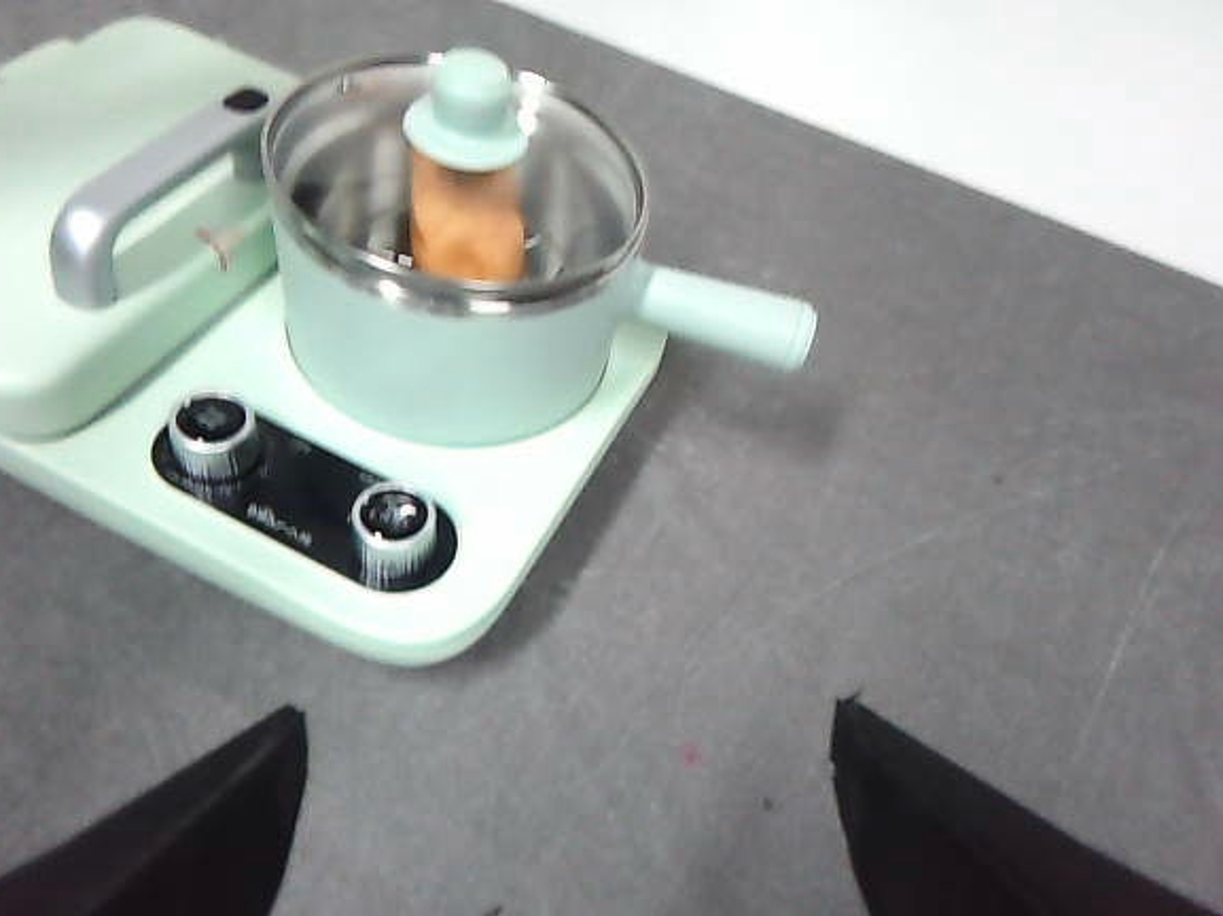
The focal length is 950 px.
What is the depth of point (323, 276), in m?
0.373
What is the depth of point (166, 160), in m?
0.396
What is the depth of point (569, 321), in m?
0.384
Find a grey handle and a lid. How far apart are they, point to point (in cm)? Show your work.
Grey handle: at (94, 217), depth ≈ 37.1 cm
Lid: at (333, 143), depth ≈ 42.3 cm
Difference in the image plane ≈ 9.3 cm
Depth difference = 42.3 - 37.1 = 5.2 cm
Total distance = √(difference in the image plane² + depth difference²) = √(9.3² + 5.2²) = 10.7 cm
